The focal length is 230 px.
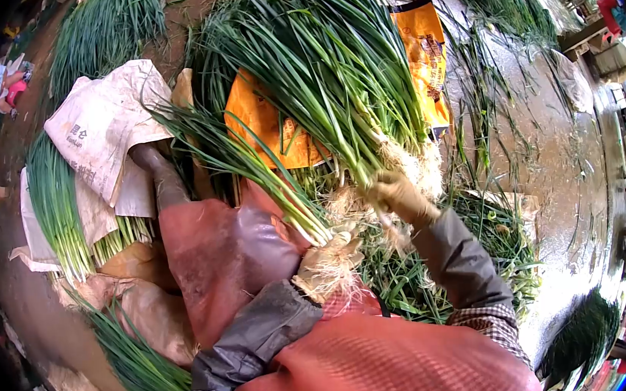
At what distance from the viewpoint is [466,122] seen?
2.565 ft

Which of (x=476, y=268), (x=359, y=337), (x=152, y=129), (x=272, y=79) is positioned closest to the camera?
(x=359, y=337)

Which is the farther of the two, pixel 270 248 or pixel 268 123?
pixel 268 123

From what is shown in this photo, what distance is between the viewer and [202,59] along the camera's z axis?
63.7 cm

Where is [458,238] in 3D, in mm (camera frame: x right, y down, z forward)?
(240, 72, 328)

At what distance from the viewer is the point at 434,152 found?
2.005 feet

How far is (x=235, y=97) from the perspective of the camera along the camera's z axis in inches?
22.17

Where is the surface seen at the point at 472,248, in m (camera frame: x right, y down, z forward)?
(0.276, 0.095, 0.329)

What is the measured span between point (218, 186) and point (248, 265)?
0.374 meters

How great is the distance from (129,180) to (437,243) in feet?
3.085

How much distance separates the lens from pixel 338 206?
1.973 ft

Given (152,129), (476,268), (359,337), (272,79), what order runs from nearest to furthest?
(359,337)
(476,268)
(272,79)
(152,129)

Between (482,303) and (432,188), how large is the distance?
47.2cm

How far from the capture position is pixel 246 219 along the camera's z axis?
385 millimetres

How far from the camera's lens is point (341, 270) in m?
0.354

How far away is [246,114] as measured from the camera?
1.850 ft

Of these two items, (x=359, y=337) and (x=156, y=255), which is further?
(x=156, y=255)

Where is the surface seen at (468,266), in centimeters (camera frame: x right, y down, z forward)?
(25.7, 12.1, 31.3)

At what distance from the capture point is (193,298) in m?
0.372

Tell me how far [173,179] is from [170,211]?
0.537ft

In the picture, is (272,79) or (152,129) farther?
(152,129)

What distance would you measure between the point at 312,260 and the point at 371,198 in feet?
0.474

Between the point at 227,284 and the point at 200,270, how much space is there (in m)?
0.061
